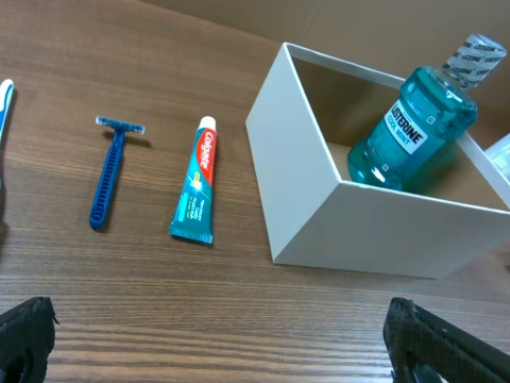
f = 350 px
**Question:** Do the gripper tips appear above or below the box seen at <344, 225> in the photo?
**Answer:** below

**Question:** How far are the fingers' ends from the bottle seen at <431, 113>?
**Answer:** about 11.9 inches

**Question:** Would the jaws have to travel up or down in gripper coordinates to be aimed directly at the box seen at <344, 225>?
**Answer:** down

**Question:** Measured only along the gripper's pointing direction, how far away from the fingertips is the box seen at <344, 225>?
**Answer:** about 5.6 inches

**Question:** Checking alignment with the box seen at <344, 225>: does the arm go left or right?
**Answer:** right

